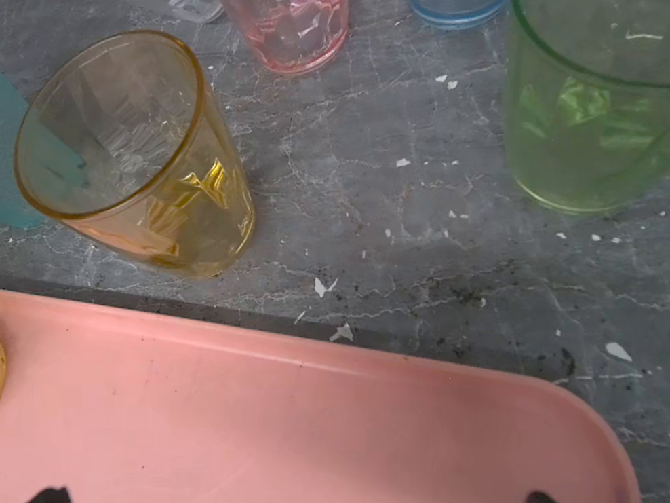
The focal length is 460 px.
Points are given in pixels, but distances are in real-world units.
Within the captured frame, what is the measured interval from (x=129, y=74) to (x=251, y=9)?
7.4 centimetres

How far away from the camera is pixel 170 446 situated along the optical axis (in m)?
0.206

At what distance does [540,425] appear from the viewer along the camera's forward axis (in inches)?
7.27

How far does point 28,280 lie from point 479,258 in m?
0.257

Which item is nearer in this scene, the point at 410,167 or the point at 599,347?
the point at 599,347

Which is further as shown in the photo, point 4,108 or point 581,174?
point 4,108

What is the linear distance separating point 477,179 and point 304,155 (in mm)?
92

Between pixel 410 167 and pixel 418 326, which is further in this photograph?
pixel 410 167

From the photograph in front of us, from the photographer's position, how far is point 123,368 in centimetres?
22.5

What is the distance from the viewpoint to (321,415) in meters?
0.200

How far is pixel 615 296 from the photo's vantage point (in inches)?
7.93

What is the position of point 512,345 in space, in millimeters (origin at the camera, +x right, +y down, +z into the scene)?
(74, 37, 201)

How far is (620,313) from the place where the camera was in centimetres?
19.9

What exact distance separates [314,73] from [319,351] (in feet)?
0.530

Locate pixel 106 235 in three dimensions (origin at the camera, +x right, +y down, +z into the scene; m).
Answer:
(-0.089, -0.006, 0.169)

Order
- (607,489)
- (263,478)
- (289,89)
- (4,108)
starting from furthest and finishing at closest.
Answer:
(289,89) → (4,108) → (263,478) → (607,489)

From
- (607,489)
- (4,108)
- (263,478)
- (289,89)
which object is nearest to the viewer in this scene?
(607,489)

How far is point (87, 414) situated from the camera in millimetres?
219

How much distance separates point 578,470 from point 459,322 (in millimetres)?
65

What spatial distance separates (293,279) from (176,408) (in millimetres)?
81

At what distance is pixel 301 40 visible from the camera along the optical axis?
256 mm

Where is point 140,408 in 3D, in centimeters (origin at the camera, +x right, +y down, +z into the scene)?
(-9.6, 7.2, 21.5)

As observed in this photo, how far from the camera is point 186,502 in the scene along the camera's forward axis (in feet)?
0.643
